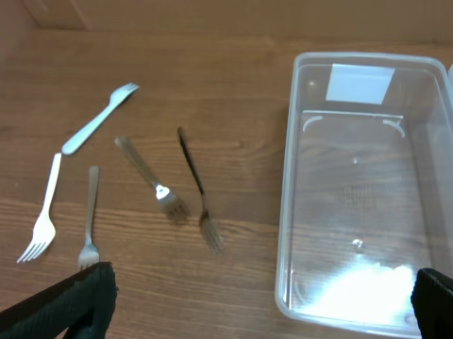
Q1. After going 10 centimeters forward, am I still short of the metal fork @ (168, 200)?
1. Yes 2. No
A1. 1

Q2. lateral offset of the metal fork @ (168, 200) from the gripper fingers?
1. left 12.6 centimeters 2. right 12.6 centimeters
A2. 1

